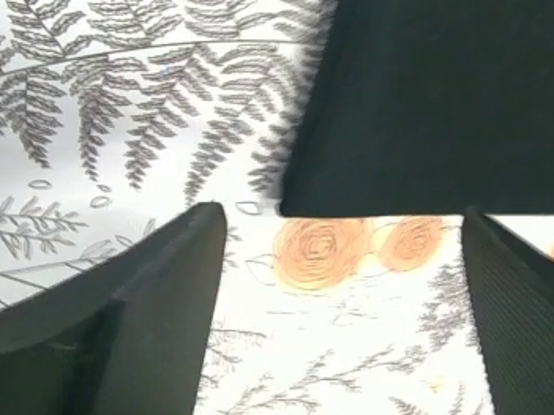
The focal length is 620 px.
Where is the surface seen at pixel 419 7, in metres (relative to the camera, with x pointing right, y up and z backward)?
(0.044, 0.062, -0.184)

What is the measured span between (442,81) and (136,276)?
13.6cm

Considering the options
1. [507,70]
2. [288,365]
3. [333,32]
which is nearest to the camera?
[333,32]

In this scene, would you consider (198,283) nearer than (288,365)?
Yes

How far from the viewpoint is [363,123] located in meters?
0.197

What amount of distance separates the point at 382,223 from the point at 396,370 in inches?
3.23

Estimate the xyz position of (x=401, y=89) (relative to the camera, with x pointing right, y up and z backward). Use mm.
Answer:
(41, 39, -197)

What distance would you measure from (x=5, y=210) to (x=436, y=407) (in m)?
0.223

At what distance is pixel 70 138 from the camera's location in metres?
0.168

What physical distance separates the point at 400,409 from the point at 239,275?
127 millimetres

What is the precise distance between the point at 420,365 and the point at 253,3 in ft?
0.610

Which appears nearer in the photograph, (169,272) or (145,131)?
(169,272)

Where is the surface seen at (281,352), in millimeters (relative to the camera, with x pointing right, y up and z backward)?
(2, -54, -241)

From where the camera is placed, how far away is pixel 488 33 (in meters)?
0.199

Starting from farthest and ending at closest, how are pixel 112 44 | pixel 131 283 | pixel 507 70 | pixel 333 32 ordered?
pixel 507 70 → pixel 333 32 → pixel 112 44 → pixel 131 283

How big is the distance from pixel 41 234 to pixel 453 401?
0.722 ft

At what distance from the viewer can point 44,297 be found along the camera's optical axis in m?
0.098

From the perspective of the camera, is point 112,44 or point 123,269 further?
point 112,44

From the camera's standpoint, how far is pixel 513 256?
4.14 inches

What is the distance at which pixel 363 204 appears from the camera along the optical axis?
0.703 feet

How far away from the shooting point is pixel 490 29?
0.651 feet

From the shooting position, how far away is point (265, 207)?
0.205 m

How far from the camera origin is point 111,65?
162 millimetres
